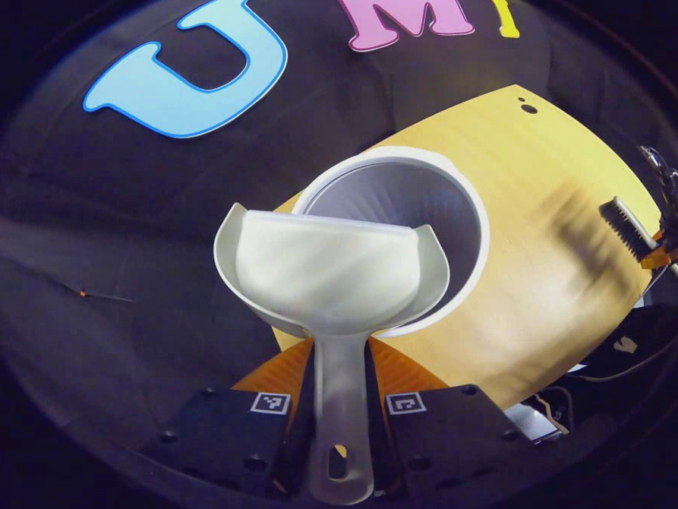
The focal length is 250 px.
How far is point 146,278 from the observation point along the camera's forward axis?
46.6 cm

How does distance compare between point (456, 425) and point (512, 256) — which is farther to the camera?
point (512, 256)

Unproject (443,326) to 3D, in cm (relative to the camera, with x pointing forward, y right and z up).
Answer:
(40.4, 19.5, -15.1)

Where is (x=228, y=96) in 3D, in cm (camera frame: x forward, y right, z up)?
(26.3, -16.6, 27.1)

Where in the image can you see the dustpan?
[330, 269]

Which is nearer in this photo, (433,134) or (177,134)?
(177,134)

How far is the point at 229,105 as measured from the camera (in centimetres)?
28.1

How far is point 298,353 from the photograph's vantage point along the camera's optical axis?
0.12 meters

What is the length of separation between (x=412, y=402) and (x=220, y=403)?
0.07 meters

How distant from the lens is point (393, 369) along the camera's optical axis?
100 mm

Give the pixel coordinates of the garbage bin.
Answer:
(460, 197)

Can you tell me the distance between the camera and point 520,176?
15.88 inches

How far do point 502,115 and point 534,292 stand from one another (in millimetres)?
526

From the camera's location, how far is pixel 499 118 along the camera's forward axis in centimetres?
44.7

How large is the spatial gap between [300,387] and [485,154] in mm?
609

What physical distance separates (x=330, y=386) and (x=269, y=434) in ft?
0.17

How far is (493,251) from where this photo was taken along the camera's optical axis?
40.6 centimetres

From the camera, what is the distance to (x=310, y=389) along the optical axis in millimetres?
88

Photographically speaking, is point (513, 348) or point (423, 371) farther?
point (513, 348)
